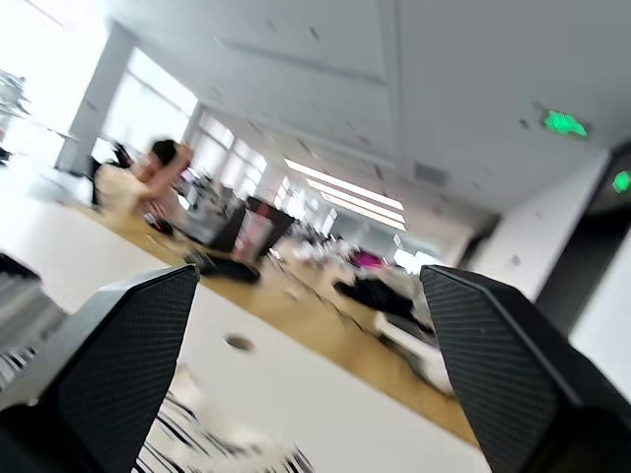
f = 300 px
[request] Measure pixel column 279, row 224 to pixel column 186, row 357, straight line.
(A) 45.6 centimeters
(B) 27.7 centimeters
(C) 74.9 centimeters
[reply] (C)
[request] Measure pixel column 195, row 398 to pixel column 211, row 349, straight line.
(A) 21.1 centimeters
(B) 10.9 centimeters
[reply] (B)
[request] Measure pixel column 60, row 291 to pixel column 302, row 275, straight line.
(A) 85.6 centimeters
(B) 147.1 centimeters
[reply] (A)
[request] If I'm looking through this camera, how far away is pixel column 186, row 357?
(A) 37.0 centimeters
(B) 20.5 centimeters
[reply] (A)
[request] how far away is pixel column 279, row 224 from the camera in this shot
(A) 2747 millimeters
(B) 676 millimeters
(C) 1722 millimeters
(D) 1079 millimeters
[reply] (D)
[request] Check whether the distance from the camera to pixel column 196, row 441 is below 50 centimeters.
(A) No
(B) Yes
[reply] (B)
